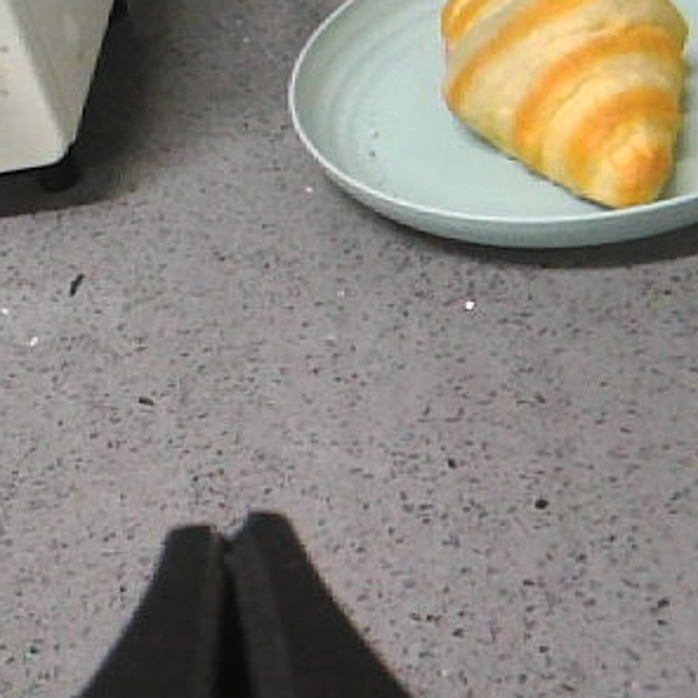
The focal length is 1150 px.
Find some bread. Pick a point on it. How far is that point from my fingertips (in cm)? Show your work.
Where the fingertips would meet: at (239, 607), depth ≈ 11.7 cm
Bread: at (562, 57), depth ≈ 38.4 cm
Ahead = object depth - fingertip depth = 38.4 - 11.7 = 26.7 cm
Right of the fingertips ≈ 10.9 cm
Down from the fingertips ≈ -11.0 cm
Total distance = √(ahead² + right² + down²) = √(26.7² + 10.9² + (-11.0)²) = 30.9 cm
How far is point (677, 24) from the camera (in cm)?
40.0
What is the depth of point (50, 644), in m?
0.30
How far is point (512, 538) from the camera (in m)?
0.30
